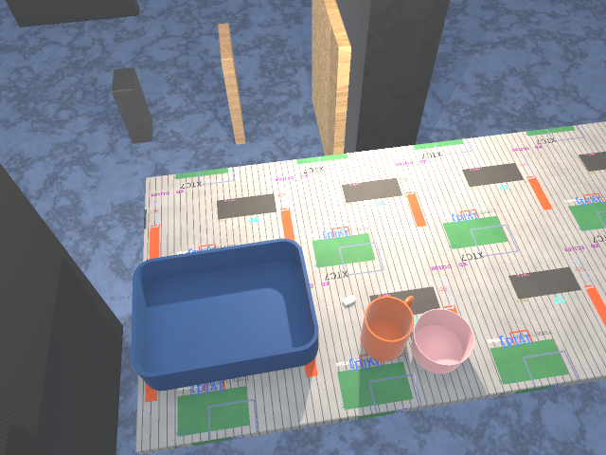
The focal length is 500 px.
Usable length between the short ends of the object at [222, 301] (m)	0.35 m
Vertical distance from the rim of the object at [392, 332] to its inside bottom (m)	0.10 m
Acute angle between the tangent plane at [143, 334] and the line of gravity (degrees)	2°
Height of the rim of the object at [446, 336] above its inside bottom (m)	0.06 m
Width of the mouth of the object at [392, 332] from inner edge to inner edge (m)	0.09 m
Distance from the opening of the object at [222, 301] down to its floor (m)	0.08 m
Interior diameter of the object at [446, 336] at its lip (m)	0.11 m
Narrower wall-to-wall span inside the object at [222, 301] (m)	0.24 m
